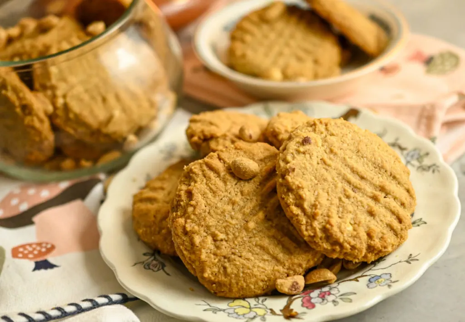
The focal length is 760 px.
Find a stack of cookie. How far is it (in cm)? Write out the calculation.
Pixel: (276, 201)
Opposite edges: (132, 215), (413, 192)
Apparent size = sqrt((413 - 132)^2 + (215 - 192)^2) = 282 px
True size: about 13.5 cm
Distance = focal length * true size / apparent size = 760 * 13.5 / 282 = 36.4 cm
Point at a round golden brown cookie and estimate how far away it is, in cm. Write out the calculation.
Pixel: (236, 223)
Opposite edges: (211, 153), (261, 294)
Apparent size = sqrt((261 - 211)^2 + (294 - 153)^2) = 150 px
True size: about 7.1 cm
Distance = focal length * true size / apparent size = 760 * 7.1 / 150 = 36.0 cm
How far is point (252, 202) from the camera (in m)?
0.363
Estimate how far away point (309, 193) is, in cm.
35.2
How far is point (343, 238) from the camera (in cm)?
34.7
